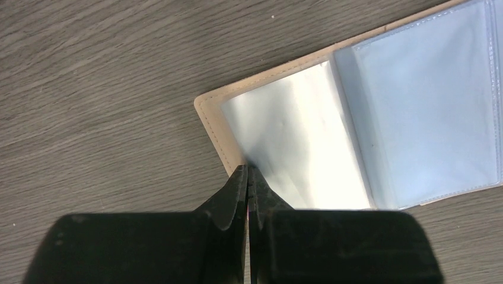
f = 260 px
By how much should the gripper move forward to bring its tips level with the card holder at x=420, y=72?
Approximately 2.6 cm.
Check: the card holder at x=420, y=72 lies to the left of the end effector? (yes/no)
No.
